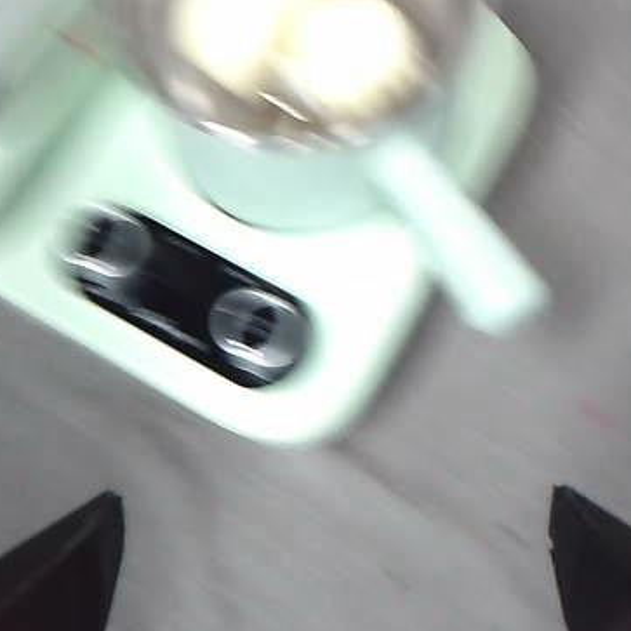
The steamer at [289, 157] sits 0.308 m from the camera.
To line up with the steamer at [289, 157], the gripper must shift left.
In the tool frame, the up-or-down offset from the tool line to the steamer at [289, 157] is 0.023 m up.
